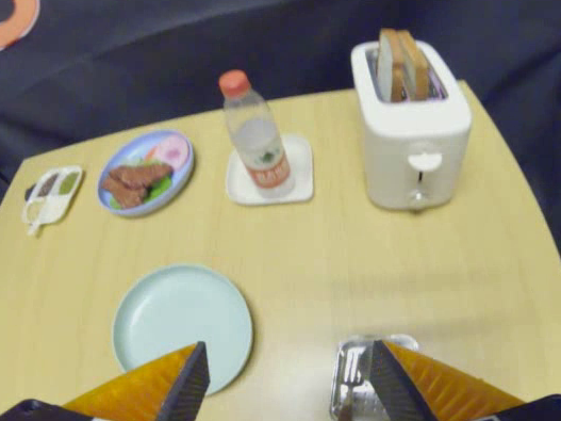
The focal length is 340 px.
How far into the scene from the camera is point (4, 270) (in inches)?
20.93

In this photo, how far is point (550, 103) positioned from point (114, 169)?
1012mm

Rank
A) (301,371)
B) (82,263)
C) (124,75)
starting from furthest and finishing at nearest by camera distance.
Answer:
(124,75)
(82,263)
(301,371)

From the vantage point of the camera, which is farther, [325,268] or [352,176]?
[352,176]

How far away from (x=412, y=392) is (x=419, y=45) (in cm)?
44.6

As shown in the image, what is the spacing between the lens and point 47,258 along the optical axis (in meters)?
0.525

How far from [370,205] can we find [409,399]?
387mm

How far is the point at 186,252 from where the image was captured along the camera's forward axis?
1.561 ft

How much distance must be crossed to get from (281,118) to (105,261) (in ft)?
1.395

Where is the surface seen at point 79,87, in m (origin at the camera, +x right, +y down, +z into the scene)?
(-0.516, -0.353, 0.709)

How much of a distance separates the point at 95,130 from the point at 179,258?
0.619m

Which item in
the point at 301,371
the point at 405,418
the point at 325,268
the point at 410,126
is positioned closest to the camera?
the point at 405,418

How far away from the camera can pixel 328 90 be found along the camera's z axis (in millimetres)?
740

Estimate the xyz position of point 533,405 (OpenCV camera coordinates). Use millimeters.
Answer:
(75, 68, 63)

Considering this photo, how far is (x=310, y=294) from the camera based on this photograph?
15.75 inches

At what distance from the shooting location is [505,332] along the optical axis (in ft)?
1.019

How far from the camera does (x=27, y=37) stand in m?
0.552

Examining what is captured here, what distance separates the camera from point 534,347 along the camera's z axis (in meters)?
0.285

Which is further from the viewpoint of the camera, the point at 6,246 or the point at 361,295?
the point at 6,246

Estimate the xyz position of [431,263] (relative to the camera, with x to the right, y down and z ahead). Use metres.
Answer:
(0.187, 0.077, 0.392)

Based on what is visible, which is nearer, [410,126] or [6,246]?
[410,126]

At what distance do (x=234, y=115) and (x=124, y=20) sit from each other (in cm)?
50.4

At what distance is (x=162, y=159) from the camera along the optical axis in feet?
1.969
